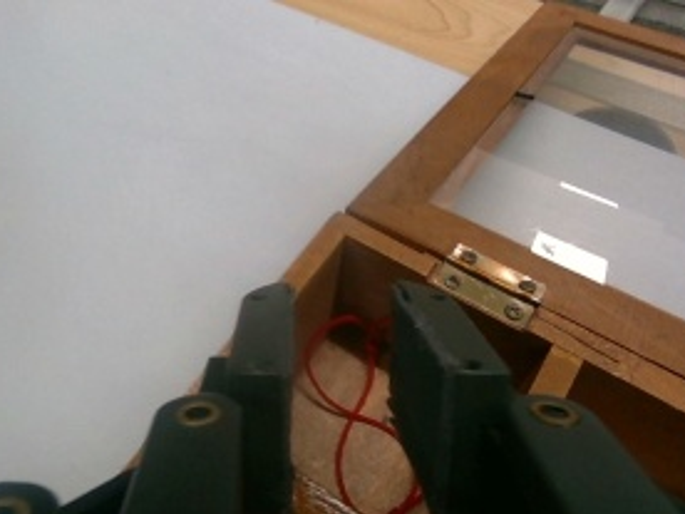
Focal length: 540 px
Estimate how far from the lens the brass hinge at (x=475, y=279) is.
13.1cm

